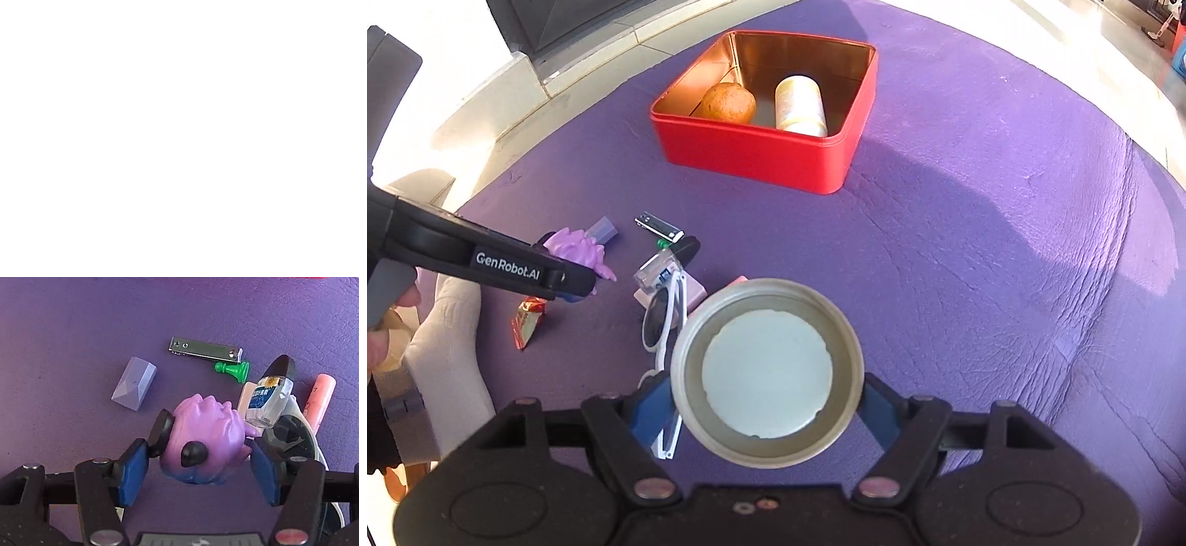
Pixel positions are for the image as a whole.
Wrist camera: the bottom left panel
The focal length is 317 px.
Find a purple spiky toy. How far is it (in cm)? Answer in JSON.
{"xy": [207, 443], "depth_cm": 13.8}
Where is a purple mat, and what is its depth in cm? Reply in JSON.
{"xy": [34, 308], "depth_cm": 26.8}
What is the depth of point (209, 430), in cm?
14.1
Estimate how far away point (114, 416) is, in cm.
23.9
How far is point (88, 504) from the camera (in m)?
0.072
